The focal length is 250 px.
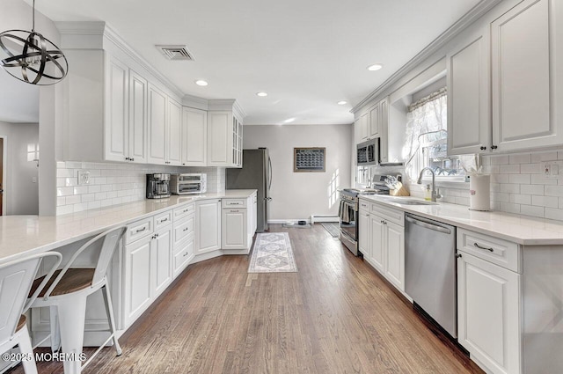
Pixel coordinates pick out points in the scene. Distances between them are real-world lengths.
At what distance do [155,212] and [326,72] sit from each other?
7.88 ft

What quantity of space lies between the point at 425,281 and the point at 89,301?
2526 mm

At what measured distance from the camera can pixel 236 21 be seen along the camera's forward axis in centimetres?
200

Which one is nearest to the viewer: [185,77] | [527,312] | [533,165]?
[527,312]

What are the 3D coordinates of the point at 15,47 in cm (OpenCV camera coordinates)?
(-185, -96, 175)

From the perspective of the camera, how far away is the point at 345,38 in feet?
7.34

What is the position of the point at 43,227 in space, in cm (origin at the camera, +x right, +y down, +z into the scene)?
(-147, 25, 156)

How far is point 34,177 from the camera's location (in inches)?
159

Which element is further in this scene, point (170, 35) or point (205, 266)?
point (205, 266)

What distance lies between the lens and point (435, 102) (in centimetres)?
280

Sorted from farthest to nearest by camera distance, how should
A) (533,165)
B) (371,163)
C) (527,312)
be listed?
(371,163)
(533,165)
(527,312)

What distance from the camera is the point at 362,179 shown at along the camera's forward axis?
17.6 feet

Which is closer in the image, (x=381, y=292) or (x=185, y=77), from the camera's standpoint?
(x=381, y=292)

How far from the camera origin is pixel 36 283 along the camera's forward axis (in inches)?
56.3

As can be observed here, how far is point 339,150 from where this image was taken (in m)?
6.18

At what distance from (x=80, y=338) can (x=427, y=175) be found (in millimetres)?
3423

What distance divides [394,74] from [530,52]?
1628mm

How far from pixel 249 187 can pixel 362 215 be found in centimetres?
245

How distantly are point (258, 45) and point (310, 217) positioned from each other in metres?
4.46

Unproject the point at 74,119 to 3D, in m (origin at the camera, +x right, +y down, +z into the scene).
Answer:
(-1.71, -0.56, 2.08)

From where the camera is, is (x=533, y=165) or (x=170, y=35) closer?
(x=533, y=165)

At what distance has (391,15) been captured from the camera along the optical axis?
1.92 metres

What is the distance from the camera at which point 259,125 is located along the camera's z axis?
20.0 feet
